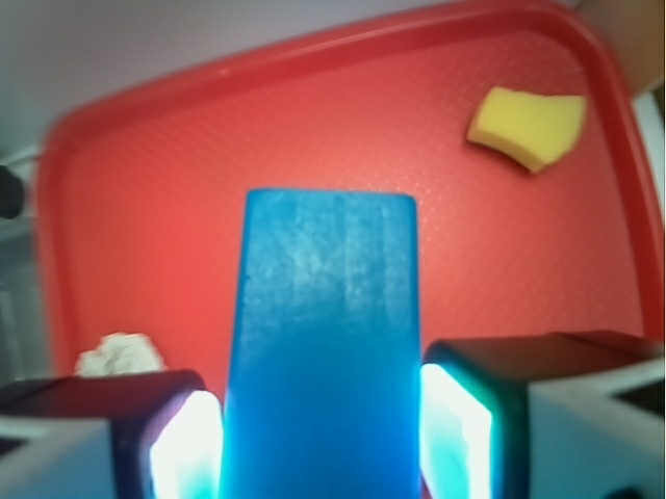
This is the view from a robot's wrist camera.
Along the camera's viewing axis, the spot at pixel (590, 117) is 22.5 cm out.
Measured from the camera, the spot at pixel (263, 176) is 25.4 cm away.
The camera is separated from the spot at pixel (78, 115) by 26.6 cm.
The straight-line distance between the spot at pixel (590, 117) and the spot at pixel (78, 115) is 39.1 cm.
